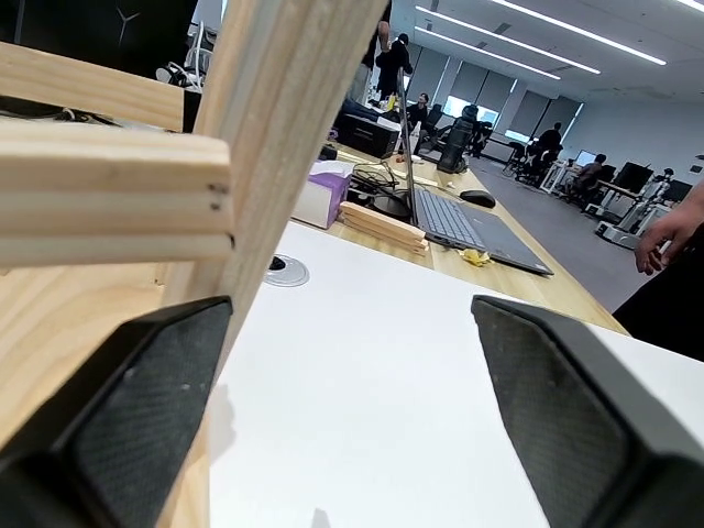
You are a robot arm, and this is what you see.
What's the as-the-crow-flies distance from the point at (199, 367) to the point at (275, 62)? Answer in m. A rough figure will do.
0.07
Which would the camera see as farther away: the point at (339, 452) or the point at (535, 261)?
point at (535, 261)
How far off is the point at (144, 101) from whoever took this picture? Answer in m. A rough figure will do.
0.20
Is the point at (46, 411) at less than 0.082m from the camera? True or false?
true
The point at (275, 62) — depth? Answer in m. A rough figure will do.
0.08
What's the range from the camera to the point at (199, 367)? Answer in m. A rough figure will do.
0.08
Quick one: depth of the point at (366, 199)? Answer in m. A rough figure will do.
0.63
